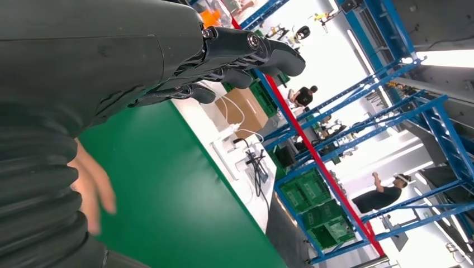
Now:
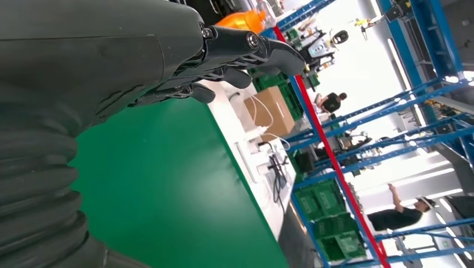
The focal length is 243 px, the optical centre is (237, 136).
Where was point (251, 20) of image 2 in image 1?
[207, 20]
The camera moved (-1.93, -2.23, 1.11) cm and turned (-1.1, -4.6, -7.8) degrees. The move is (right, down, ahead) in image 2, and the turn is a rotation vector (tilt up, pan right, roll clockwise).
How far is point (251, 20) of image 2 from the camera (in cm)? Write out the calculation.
Same point in image 1: (207, 20)
Lens distortion: small
Without the rotation = (207, 20) rotated by (1.1, 4.6, 7.8) degrees = (243, 13)
Disparity in x = 243 - 251 = -8 px, too small to triangulate
Depth ≈ 54.8 cm
